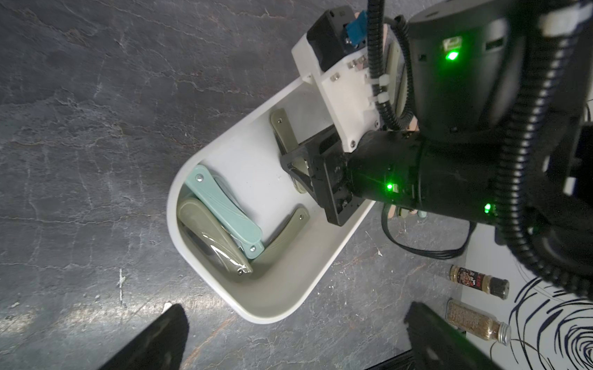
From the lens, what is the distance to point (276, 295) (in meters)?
0.240

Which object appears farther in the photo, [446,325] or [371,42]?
[371,42]

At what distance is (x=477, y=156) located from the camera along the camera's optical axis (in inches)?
5.14

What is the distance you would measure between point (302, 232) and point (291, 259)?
3.9cm

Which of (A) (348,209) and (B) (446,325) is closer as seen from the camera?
(B) (446,325)

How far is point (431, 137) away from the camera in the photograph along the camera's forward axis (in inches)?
5.28

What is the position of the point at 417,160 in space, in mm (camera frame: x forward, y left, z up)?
(153, -79, 15)

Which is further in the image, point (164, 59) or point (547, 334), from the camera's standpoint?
point (547, 334)

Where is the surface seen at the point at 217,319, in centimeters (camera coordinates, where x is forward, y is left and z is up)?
(24.9, 8.4, -13.3)

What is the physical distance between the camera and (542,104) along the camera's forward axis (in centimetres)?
9.2

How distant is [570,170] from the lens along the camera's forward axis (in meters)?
0.110

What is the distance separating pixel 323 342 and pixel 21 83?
40.3 centimetres

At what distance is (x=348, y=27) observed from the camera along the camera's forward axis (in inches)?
6.25

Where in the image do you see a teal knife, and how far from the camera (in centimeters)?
[223, 212], 22.3 centimeters

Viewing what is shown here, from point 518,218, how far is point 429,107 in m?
0.063

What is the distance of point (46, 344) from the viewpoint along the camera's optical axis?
0.566ft

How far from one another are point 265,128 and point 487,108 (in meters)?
0.203

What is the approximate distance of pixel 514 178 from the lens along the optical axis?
0.345ft
